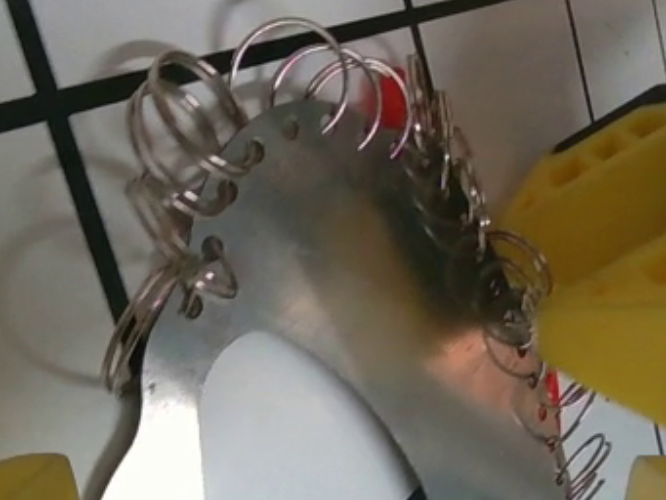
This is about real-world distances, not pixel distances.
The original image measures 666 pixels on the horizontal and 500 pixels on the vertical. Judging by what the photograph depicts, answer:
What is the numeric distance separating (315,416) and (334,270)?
1.11 inches

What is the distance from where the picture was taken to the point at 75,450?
0.360 feet

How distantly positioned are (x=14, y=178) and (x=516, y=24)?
6.55 inches

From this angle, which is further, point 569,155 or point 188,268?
point 569,155

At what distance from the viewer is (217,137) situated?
5.23 inches

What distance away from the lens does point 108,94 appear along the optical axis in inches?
4.58

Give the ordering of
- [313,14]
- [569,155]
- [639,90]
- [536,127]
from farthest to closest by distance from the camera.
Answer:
[639,90] → [536,127] → [569,155] → [313,14]

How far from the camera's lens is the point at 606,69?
11.03 inches

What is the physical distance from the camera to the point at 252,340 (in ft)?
0.448

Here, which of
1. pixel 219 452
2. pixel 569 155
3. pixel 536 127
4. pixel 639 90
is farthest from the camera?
pixel 639 90

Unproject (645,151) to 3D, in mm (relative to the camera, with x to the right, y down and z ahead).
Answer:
(76, -24, 185)

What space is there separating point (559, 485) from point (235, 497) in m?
0.115

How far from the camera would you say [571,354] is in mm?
160

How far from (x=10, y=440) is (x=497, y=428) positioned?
0.122 meters

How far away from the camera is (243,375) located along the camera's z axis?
0.442ft

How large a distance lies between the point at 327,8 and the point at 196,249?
6.2 centimetres

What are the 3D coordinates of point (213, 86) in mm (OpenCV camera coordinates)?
(-21, -28, 133)

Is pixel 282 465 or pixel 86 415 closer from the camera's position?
pixel 86 415

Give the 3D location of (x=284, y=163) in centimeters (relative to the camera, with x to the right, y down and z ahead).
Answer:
(-0.9, -1.6, 14.4)

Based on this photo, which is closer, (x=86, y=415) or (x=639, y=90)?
(x=86, y=415)

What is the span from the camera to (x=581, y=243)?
193mm

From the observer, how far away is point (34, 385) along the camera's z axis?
0.105 m

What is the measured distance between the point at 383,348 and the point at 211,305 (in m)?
0.046
